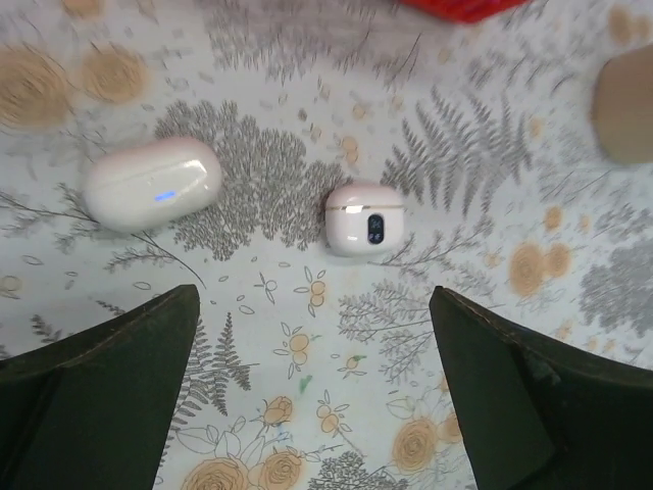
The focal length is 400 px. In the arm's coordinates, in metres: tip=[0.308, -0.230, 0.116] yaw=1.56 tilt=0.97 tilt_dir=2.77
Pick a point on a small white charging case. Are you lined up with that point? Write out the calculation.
Small white charging case: at (364, 219)
Where the gripper would land, going straight down: (240, 279)
Error right in the picture ≈ 0.070 m
Error up in the picture ≈ 0.037 m
Picture right, in the arm's axes = (cos(yaw), sin(yaw)) = (cos(1.56), sin(1.56)) = (0.011, 1.000)
Picture up, in the arm's axes = (-sin(yaw), cos(yaw)) = (-1.000, 0.011)
Move = error right · picture right + error up · picture up = 0.070 · (0.011, 1.000) + 0.037 · (-1.000, 0.011) = (-0.036, 0.070) m
New position = tip + move = (0.308, -0.230) + (-0.036, 0.070) = (0.272, -0.160) m
Distance to move = √((-0.036)² + 0.070²) = 0.079 m
Lined up (within 0.02 m)? 0.079 ≥ 0.02, so no
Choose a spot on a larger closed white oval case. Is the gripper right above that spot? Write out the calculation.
Larger closed white oval case: at (154, 183)
Where the gripper would land, going straight down: (240, 279)
Error right in the picture ≈ -0.050 m
Error up in the picture ≈ 0.049 m
Picture right, in the arm's axes = (cos(yaw), sin(yaw)) = (cos(1.56), sin(1.56)) = (0.011, 1.000)
Picture up, in the arm's axes = (-sin(yaw), cos(yaw)) = (-1.000, 0.011)
Move = error right · picture right + error up · picture up = -0.050 · (0.011, 1.000) + 0.049 · (-1.000, 0.011) = (-0.050, -0.049) m
New position = tip + move = (0.308, -0.230) + (-0.050, -0.049) = (0.258, -0.279) m
Distance to move = √((-0.050)² + (-0.049)²) = 0.070 m
Lined up (within 0.02 m)? 0.070 ≥ 0.02, so no
